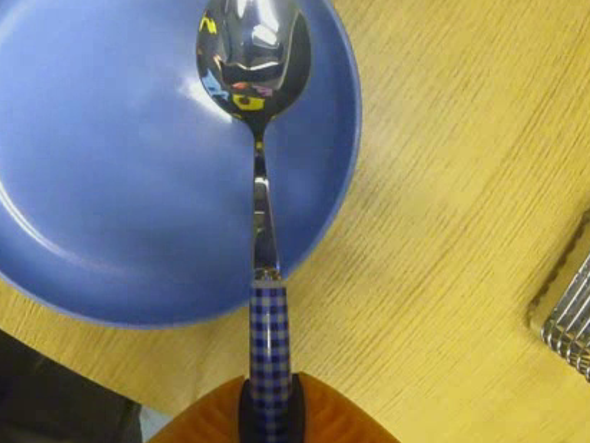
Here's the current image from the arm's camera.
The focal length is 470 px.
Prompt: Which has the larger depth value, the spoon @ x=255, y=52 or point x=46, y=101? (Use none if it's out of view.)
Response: point x=46, y=101

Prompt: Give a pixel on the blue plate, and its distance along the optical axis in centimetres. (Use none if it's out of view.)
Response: x=65, y=122, 20.0 cm

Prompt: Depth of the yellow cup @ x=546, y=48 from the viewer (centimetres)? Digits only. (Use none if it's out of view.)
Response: none

